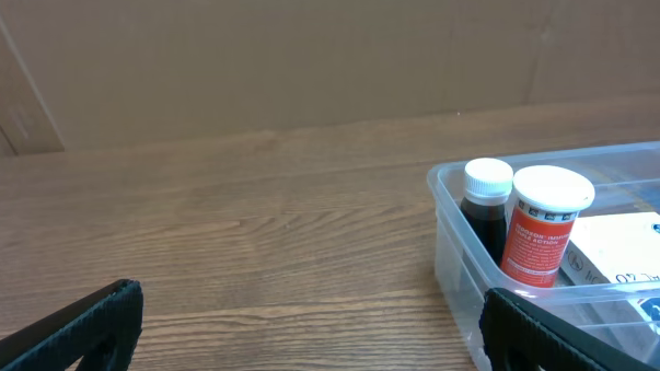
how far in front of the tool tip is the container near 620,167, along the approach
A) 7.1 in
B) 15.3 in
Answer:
A
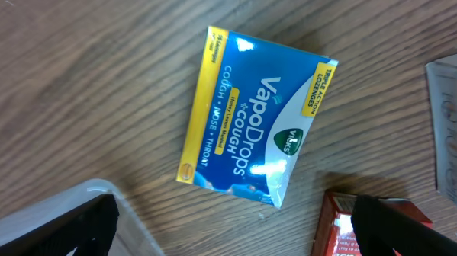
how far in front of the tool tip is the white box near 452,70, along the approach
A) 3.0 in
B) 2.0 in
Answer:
A
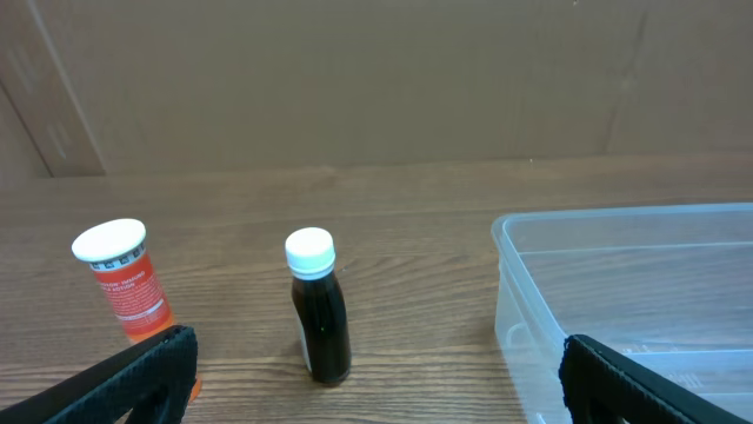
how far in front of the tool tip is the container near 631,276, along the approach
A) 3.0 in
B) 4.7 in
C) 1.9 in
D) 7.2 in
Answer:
D
